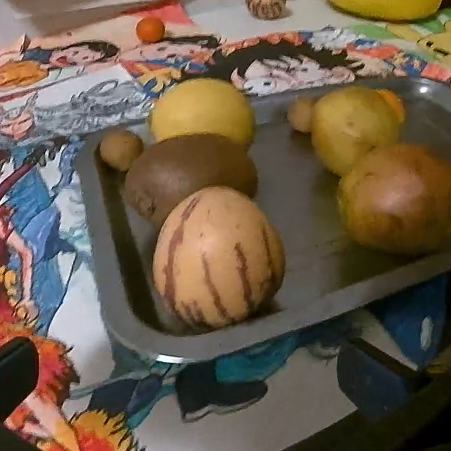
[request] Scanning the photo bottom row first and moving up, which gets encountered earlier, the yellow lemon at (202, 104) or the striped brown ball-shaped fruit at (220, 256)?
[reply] the striped brown ball-shaped fruit
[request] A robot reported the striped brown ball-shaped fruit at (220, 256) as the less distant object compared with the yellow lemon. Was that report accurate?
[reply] yes
